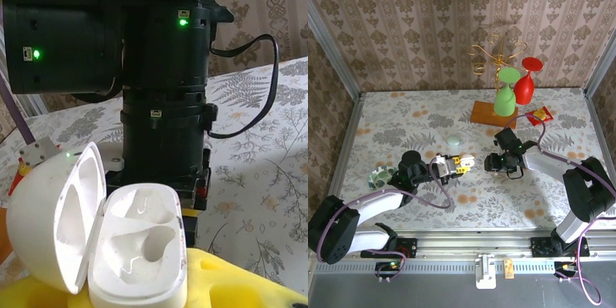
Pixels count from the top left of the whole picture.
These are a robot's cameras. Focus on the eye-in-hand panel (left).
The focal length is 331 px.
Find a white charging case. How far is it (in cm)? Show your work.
Location: (136, 271)
Opposite edges: (12, 247), (184, 247)
Apparent size = 184 − 12 = 172 px
Real size ≈ 3.6 cm
Depth = focal length × real size ÷ apparent size = 331 × 3.6 ÷ 172 = 6.9 cm
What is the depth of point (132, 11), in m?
0.20
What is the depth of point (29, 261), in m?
0.06
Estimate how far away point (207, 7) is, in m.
0.20
